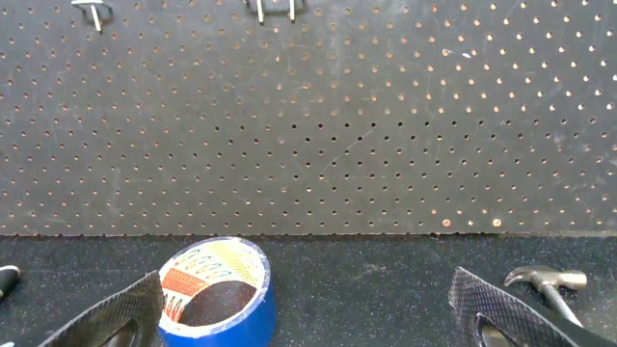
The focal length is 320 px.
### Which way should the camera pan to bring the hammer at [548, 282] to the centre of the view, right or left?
Right.

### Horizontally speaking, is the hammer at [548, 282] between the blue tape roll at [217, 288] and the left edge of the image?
No.

